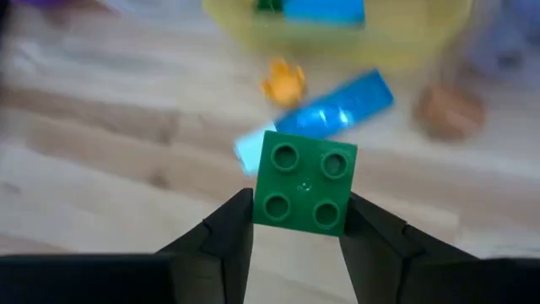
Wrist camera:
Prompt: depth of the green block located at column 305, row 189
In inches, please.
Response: 3.4 inches

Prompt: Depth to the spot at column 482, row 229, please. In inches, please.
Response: 8.0 inches

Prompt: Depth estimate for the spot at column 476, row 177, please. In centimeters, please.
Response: 20.8 centimeters

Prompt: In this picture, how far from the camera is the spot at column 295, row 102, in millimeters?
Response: 244 millimeters

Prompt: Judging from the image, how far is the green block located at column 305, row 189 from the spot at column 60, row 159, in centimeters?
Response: 32.7 centimeters

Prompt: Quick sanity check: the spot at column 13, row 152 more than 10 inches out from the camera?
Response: yes

